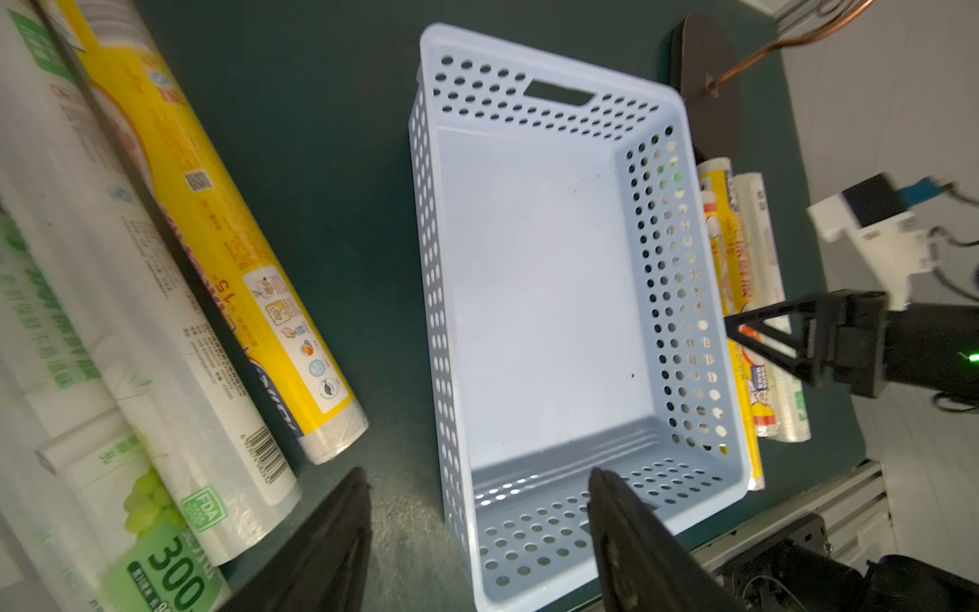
From the camera's view, which side of the gripper, left or right, is opposite the side the white roll at x=100, y=253 is on?
Right
Is the white roll at x=100, y=253 inside a full-height crop that spans from the image's left edge to the gripper?
Yes
